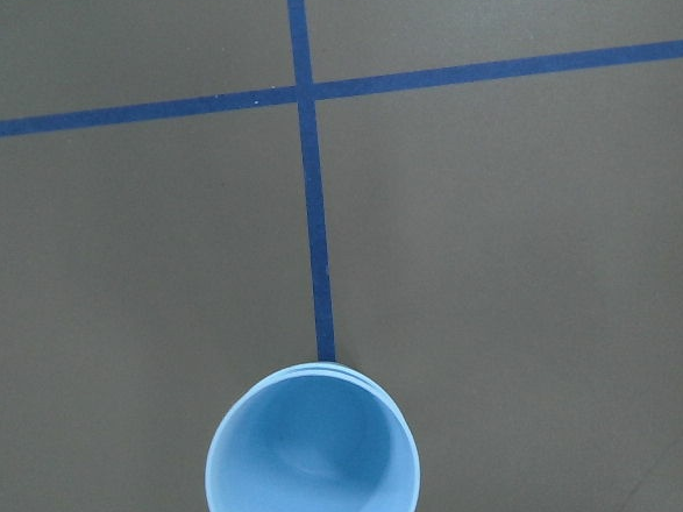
What's the distance to pixel (44, 36) from the camera position?
A: 0.59 m
B: 0.33 m
B
how far away is pixel (277, 100) from the camera in this shot
A: 0.22 m
B: 0.32 m
C: 0.16 m
B
How far does the camera sit from pixel (140, 367)?
A: 0.19 m
B: 0.31 m
C: 0.50 m
B
What's the depth to pixel (242, 247)?
A: 0.67 m
B: 0.46 m
C: 0.98 m
D: 0.31 m
D
Any idea how far pixel (242, 247) is from pixel (320, 54)?
A: 0.04 m
B: 0.12 m
C: 0.20 m
D: 0.07 m
B
Work out how far pixel (204, 59) is from the camera's viewpoint.
A: 0.32 m
B: 0.52 m
C: 0.12 m
D: 0.20 m
A
What is the depth value of pixel (320, 54)?
A: 0.18 m
B: 0.32 m
B
Could you estimate how far pixel (8, 142) is from the camera?
A: 0.18 m
B: 0.33 m
B
